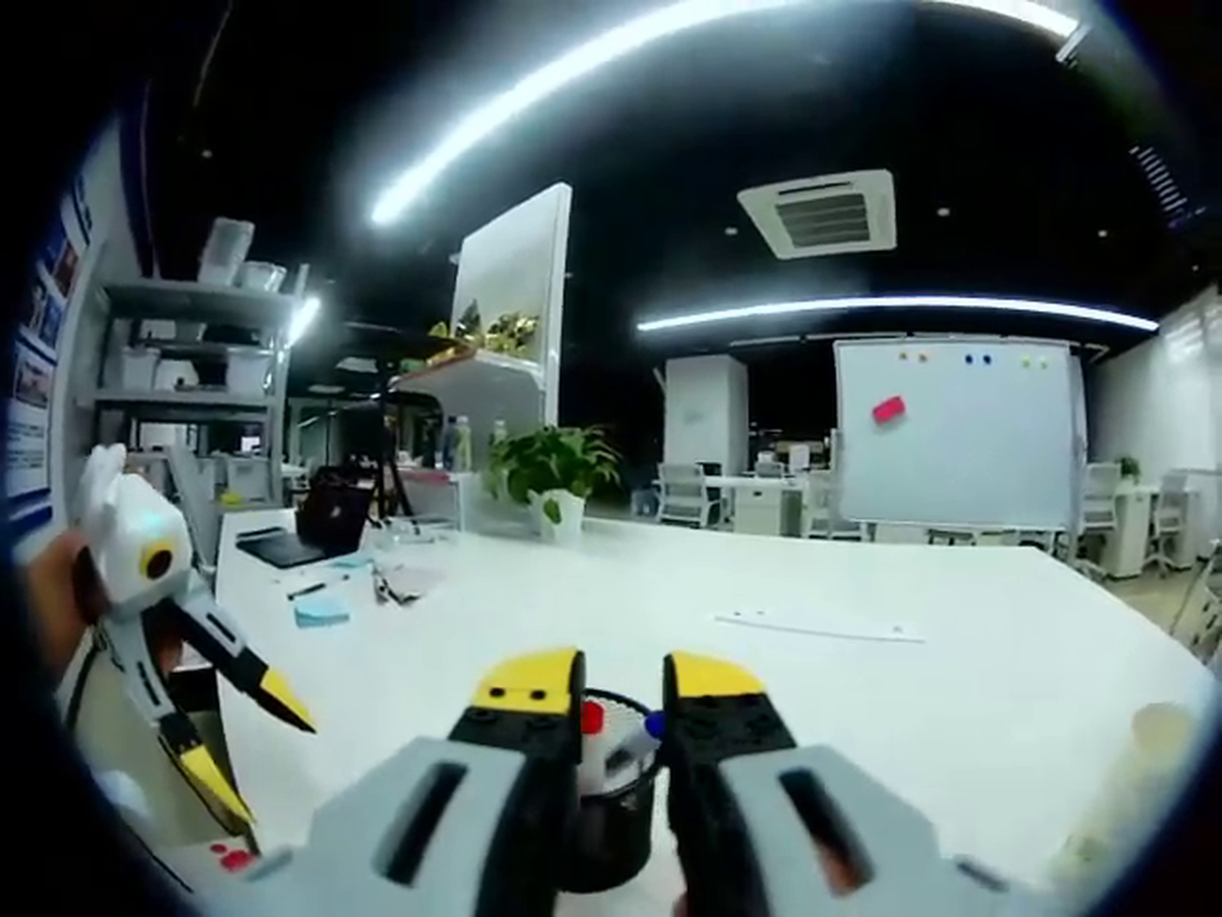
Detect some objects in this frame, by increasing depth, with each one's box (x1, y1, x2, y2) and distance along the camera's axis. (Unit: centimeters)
- blue sticky note pad: [294, 594, 349, 629], 39.3 cm
- black laptop: [237, 483, 372, 569], 74.4 cm
- potted green plant: [485, 426, 621, 543], 98.7 cm
- red whiteboard eraser: [873, 395, 905, 424], 106.1 cm
- clear plastic bottle: [453, 415, 474, 472], 122.0 cm
- white office chair: [657, 464, 722, 527], 352.8 cm

